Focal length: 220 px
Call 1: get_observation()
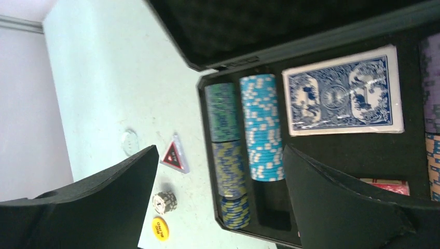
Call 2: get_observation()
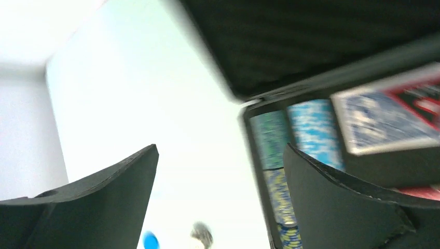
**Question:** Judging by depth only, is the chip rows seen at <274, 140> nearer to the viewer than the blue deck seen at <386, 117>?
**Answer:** No

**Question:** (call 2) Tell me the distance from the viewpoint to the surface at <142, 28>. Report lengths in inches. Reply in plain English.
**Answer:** The depth is 18.9 inches.

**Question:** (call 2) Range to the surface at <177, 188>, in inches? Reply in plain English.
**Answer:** That's 17.5 inches.

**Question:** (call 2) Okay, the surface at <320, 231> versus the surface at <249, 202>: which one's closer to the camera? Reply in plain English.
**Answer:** Going with the surface at <320, 231>.

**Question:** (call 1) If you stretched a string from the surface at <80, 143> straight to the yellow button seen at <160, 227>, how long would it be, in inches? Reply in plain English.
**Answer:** Straight line: 15.6 inches.

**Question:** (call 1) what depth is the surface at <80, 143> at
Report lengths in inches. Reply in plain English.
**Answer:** It's about 26.6 inches away.

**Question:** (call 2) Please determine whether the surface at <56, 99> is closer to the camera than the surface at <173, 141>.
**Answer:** No

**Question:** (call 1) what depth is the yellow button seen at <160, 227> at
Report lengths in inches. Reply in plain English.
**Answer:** Maybe 18.6 inches.

